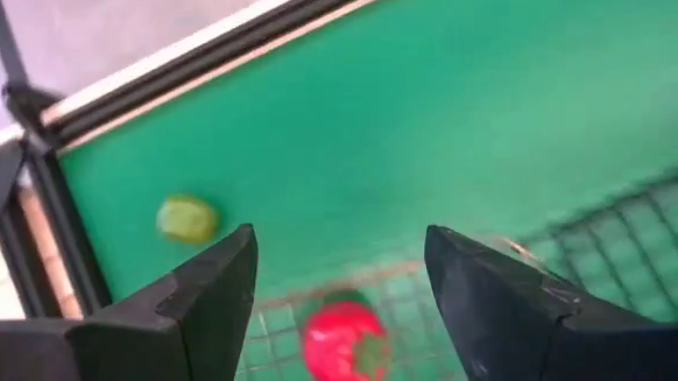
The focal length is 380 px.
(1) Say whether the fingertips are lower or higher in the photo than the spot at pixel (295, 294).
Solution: higher
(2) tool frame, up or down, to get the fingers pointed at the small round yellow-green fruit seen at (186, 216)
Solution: down
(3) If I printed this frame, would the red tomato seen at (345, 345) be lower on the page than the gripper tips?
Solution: yes
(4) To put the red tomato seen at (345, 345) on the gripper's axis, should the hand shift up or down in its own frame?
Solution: down
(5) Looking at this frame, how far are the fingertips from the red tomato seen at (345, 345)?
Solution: 206 millimetres
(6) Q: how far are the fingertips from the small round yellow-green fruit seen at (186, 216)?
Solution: 244 millimetres
